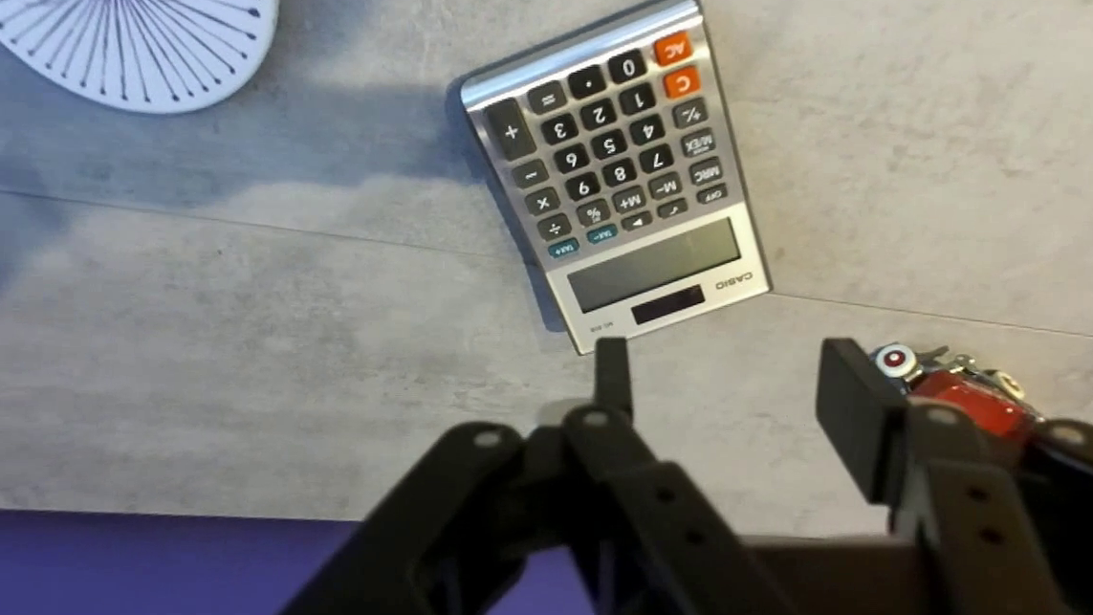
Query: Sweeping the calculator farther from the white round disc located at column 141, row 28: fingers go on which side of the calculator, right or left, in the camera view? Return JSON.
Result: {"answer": "left"}
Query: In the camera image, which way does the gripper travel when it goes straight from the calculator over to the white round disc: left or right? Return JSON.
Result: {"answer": "left"}
